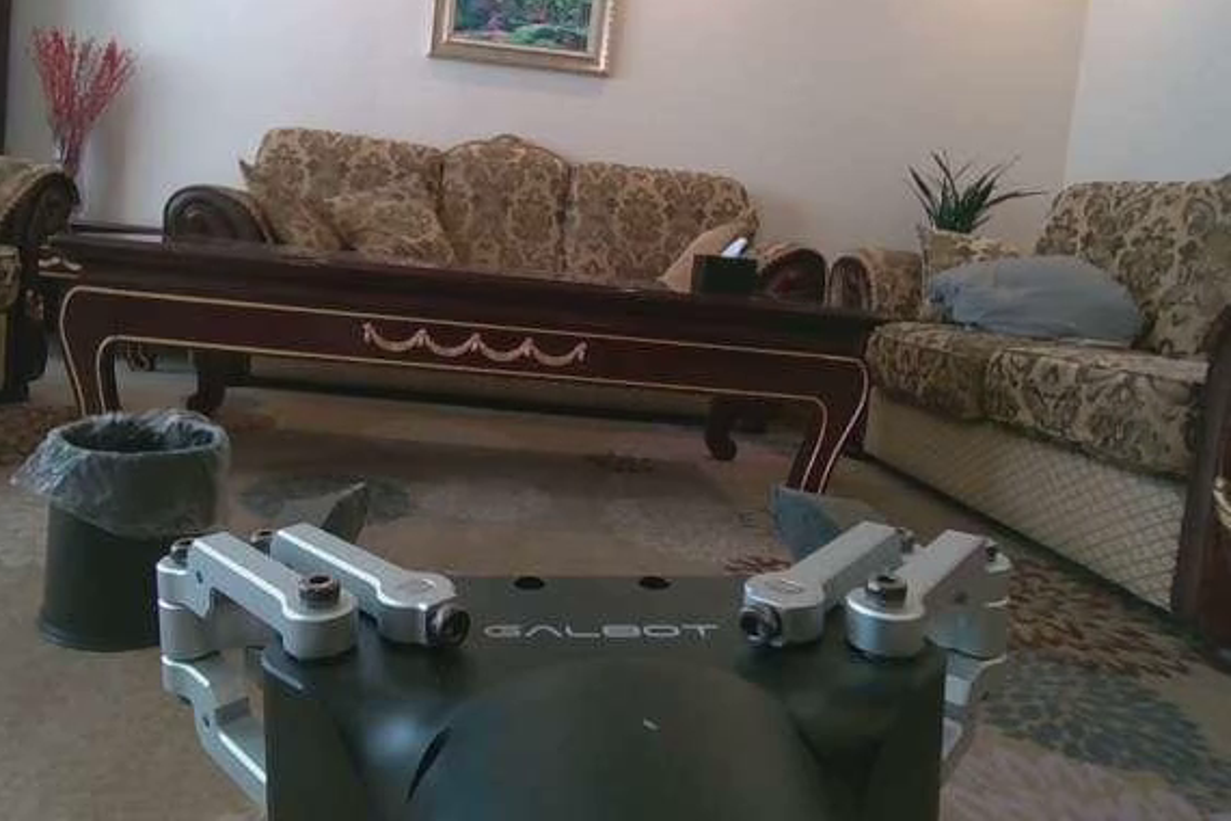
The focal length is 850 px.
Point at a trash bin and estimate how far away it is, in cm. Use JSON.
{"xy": [130, 485], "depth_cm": 107.7}
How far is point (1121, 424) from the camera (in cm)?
155.3
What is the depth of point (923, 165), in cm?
383.5
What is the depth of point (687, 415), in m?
2.943
